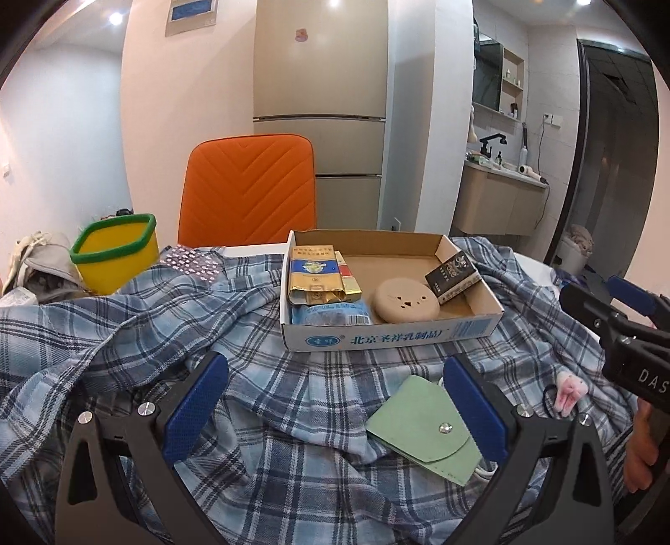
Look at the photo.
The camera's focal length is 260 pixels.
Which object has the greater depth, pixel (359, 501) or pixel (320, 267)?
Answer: pixel (320, 267)
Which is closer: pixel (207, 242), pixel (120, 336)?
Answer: pixel (120, 336)
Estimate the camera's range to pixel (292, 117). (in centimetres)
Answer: 81.2 centimetres
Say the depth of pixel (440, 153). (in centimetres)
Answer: 105.6 centimetres
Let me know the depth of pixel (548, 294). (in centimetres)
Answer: 29.3 centimetres
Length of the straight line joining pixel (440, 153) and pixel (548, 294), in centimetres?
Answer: 100.6 centimetres
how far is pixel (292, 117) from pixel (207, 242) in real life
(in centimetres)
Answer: 57.4 centimetres
